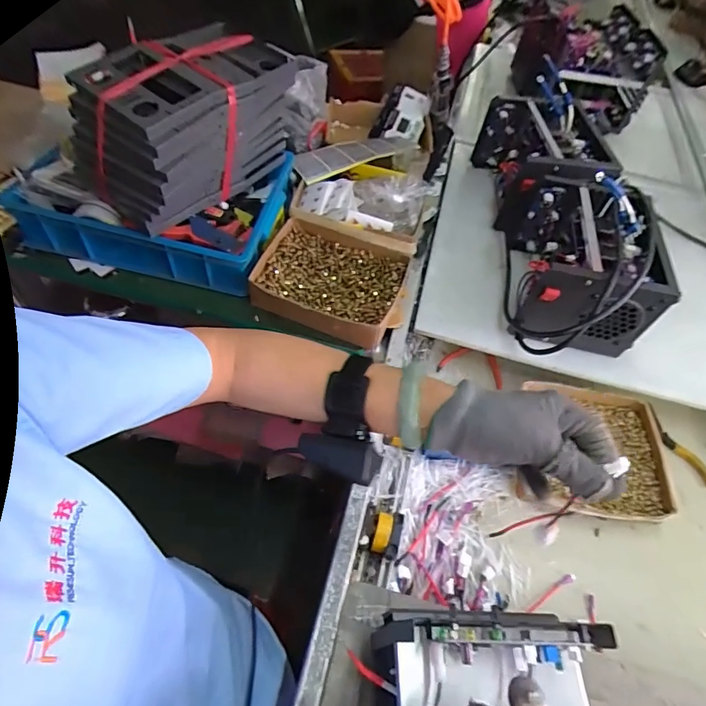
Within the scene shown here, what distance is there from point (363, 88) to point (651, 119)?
1.020 meters

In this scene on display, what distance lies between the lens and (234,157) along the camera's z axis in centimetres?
70.2

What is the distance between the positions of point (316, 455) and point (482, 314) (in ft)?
1.608

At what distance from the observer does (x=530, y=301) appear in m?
0.678

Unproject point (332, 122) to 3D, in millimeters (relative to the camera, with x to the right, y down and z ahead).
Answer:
(-46, -523, 1037)

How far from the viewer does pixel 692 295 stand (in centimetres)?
76.7

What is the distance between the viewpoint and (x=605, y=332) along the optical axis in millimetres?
698

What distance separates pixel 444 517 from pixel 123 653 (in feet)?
1.448

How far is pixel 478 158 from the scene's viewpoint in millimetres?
1006

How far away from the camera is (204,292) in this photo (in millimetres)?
714

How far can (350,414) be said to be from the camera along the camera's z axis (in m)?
0.374

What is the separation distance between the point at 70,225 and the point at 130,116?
204 millimetres

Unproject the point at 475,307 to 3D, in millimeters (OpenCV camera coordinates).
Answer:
(212, -79, 791)

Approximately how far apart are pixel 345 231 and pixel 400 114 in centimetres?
40.1

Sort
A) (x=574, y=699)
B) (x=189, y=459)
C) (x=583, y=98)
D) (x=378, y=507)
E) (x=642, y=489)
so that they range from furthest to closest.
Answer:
(x=189, y=459) → (x=583, y=98) → (x=642, y=489) → (x=378, y=507) → (x=574, y=699)

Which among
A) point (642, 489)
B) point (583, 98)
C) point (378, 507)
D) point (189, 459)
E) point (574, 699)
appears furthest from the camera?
point (189, 459)

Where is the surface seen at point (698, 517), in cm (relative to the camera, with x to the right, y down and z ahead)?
(51.0, 24.3, 67.3)

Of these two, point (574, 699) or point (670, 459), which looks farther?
point (670, 459)

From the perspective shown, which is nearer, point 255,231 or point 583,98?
point 255,231

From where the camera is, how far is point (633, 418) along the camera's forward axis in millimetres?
731

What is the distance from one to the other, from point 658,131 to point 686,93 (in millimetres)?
163

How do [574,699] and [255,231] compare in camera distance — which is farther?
[255,231]

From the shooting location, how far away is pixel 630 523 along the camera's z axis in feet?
2.179
